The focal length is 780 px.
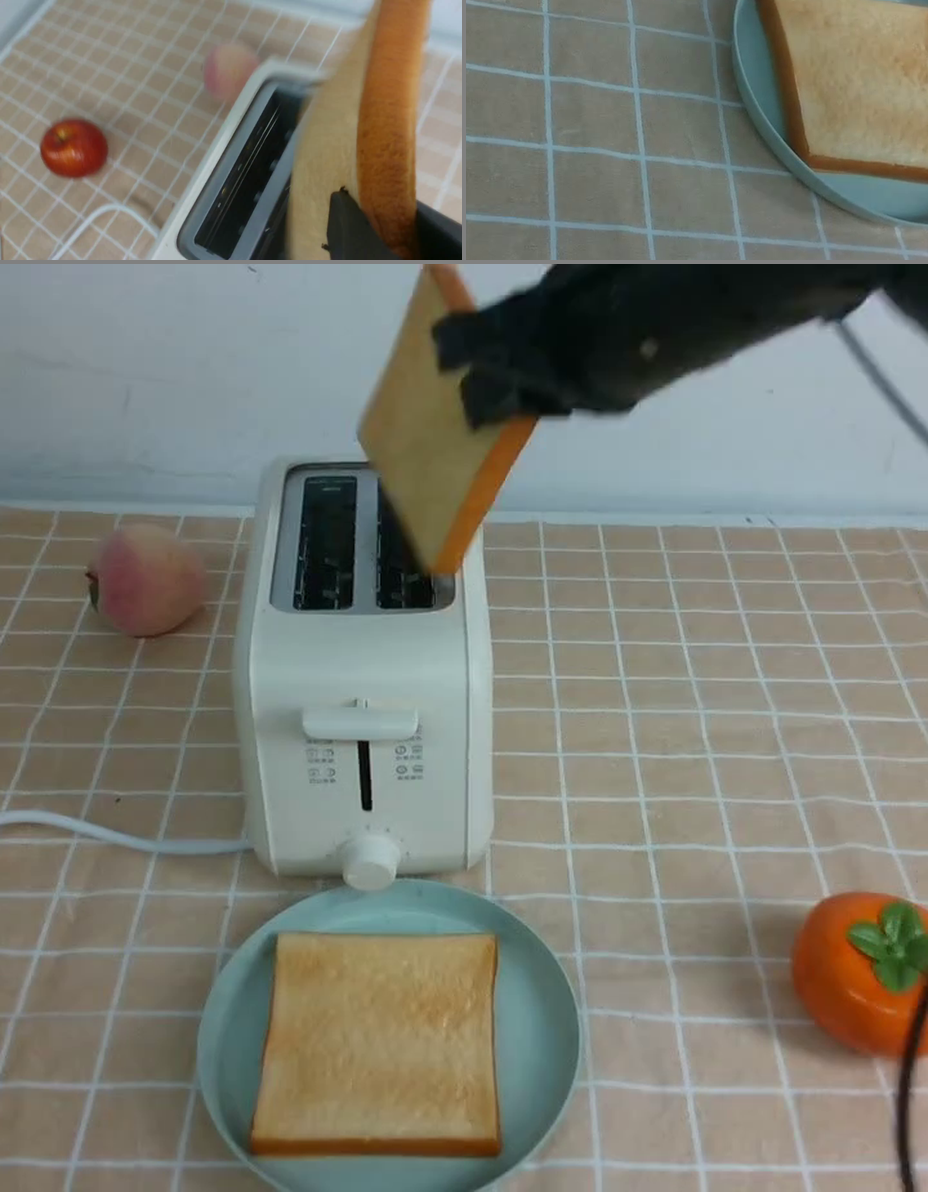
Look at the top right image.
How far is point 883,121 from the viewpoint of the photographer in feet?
1.42

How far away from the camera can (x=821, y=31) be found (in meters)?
0.45

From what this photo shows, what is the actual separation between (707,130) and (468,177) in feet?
0.44

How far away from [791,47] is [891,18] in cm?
8.0

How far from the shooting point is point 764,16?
1.493ft

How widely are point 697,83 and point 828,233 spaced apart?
0.345 ft

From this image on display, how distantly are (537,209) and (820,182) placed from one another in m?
0.14

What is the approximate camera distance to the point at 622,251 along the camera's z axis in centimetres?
36.9

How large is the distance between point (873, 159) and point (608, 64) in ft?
0.47

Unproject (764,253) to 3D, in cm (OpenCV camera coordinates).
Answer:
(3.4, 6.3, 40.7)

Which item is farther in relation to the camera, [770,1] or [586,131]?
[770,1]

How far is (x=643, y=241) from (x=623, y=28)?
12.0 centimetres

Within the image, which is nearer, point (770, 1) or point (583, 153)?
point (583, 153)

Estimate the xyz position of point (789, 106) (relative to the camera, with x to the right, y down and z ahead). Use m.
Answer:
(0.048, -0.012, 0.424)

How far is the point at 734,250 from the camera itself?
1.312ft

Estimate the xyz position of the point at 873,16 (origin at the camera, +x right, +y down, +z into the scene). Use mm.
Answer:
(100, -65, 472)

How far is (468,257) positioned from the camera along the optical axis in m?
0.33

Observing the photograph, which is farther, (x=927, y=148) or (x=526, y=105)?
(x=927, y=148)

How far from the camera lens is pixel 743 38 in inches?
17.62

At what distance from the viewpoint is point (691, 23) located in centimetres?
44.9

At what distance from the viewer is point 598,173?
1.251 feet
